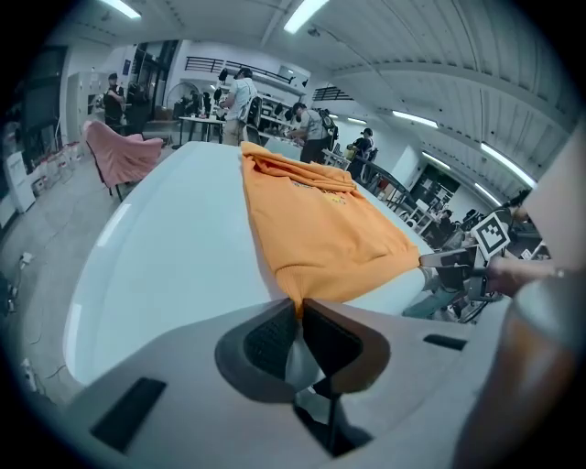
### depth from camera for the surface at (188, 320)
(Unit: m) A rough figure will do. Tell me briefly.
Around 0.07 meters.

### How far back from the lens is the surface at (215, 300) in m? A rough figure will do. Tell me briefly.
Maybe 0.09 meters.

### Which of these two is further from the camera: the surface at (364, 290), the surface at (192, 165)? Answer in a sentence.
The surface at (192, 165) lies farther out.

